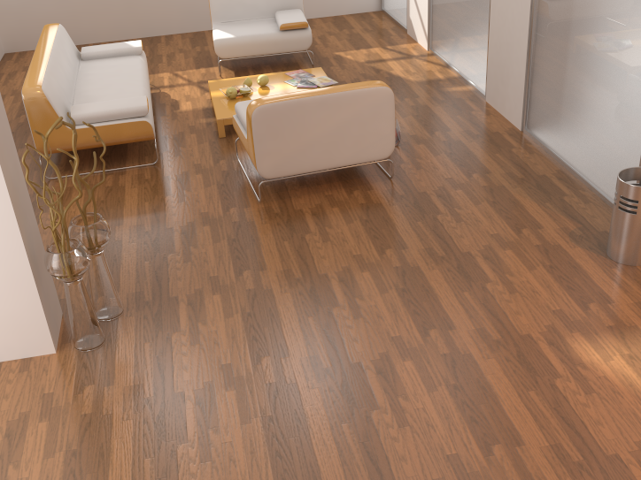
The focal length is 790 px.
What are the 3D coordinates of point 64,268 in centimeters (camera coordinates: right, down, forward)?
(-114, 13, 347)

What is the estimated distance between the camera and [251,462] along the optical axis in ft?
9.88

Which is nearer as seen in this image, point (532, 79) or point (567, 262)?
point (567, 262)

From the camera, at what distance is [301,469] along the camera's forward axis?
2963 millimetres

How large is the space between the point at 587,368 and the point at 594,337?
0.24 m

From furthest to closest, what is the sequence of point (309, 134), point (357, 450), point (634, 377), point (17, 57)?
point (17, 57) → point (309, 134) → point (634, 377) → point (357, 450)

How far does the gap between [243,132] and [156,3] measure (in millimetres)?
4296

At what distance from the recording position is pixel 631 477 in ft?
9.29

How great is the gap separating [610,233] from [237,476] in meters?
2.37

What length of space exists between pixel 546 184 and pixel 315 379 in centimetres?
234

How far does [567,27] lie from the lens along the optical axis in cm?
493

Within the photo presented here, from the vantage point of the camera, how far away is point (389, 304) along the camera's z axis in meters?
3.92

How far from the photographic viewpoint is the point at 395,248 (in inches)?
173

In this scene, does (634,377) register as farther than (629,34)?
No

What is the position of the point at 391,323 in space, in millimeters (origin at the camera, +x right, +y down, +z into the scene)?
(343, 402, 3774)

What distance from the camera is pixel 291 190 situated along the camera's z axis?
5154 millimetres

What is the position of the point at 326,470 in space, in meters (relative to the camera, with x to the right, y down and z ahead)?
(0.02, 0.88, 2.95)

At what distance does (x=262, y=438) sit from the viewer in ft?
10.3

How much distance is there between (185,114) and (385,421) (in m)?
4.10

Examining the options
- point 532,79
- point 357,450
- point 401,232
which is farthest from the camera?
point 532,79

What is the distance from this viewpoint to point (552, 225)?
452 centimetres

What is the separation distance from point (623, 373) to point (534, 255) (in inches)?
40.8

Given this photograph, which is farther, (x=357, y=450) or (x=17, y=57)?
(x=17, y=57)
